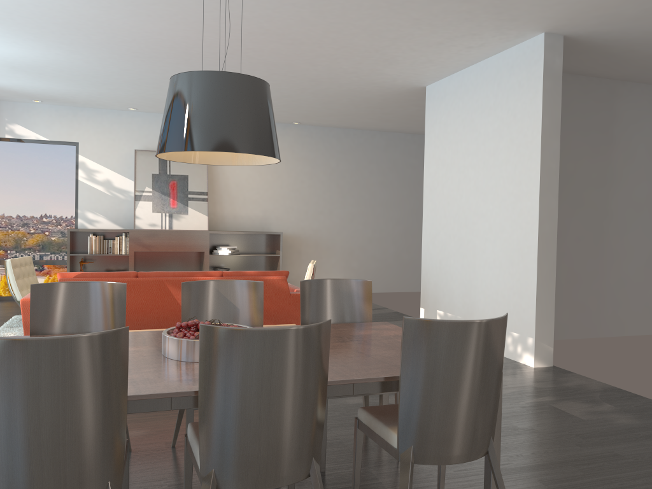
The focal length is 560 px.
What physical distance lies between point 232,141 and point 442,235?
496 cm

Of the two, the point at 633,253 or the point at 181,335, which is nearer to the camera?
the point at 181,335

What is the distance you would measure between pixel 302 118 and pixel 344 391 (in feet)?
26.6

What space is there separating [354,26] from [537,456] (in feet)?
12.8

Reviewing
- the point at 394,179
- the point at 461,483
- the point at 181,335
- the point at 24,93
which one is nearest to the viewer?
the point at 181,335

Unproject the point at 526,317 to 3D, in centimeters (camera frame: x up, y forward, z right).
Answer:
(-75, 546, 194)

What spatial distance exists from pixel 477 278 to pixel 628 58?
283cm

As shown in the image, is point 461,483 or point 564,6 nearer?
point 461,483

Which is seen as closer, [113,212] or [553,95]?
[553,95]

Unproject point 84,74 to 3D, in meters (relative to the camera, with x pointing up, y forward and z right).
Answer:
(2.09, 7.14, -3.05)

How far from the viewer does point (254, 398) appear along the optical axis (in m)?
1.89

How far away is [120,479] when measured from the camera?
1.88 m

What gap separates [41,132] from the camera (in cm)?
907

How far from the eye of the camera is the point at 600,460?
323cm

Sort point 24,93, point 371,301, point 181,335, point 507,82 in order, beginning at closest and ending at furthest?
point 181,335 < point 371,301 < point 507,82 < point 24,93

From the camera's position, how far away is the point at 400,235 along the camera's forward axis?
1119 cm

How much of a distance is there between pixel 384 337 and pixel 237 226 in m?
7.40

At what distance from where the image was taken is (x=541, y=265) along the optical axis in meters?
5.33

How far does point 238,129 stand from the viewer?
93.1 inches

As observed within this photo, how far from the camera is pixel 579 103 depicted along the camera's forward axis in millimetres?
6705

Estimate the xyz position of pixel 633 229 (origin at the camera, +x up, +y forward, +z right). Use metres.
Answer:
(0.13, 7.04, 3.84)

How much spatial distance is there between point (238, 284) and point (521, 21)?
11.6 ft

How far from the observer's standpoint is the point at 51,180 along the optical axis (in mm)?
9211
